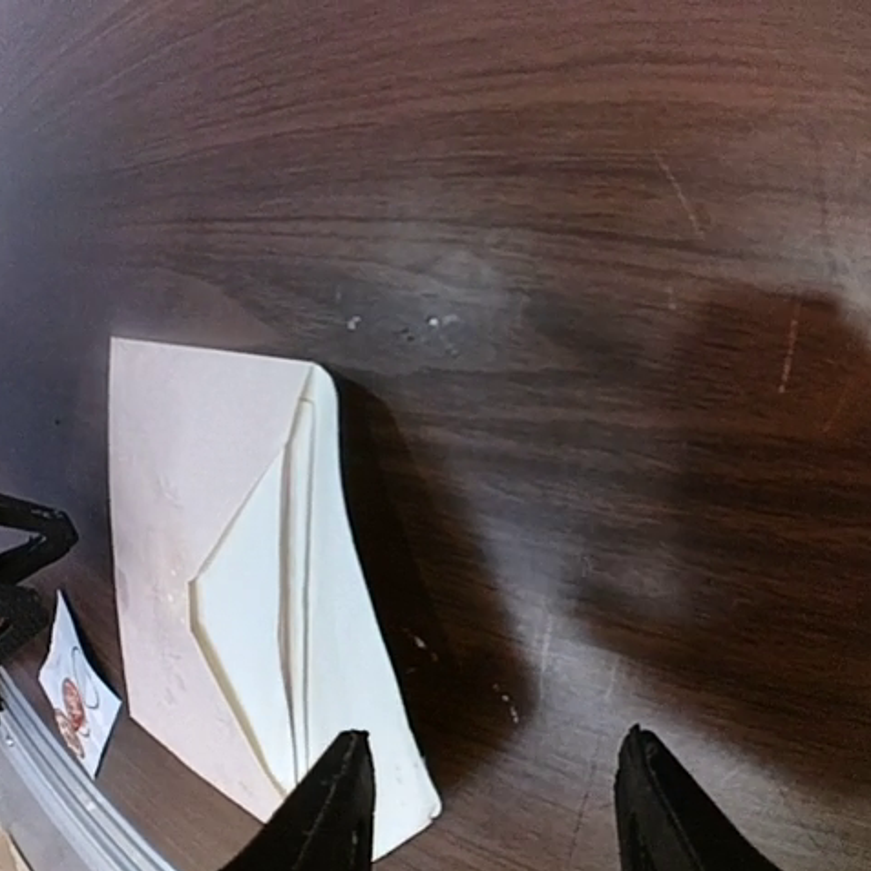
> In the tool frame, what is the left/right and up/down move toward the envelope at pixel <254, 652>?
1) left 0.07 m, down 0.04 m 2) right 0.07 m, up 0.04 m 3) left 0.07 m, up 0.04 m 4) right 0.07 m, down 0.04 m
1)
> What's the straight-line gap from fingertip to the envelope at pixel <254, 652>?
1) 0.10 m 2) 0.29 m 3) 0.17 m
1)
